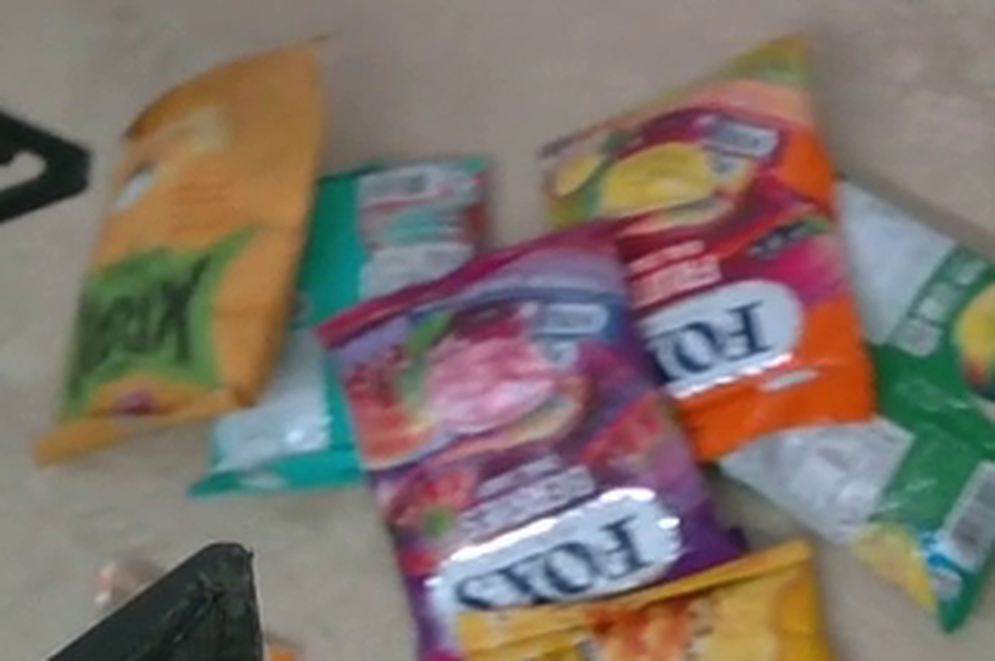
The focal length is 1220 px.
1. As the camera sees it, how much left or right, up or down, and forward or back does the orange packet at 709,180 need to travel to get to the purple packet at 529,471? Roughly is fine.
Left by 69 mm, down by 109 mm and back by 40 mm
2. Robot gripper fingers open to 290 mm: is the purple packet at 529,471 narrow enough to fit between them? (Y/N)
Y
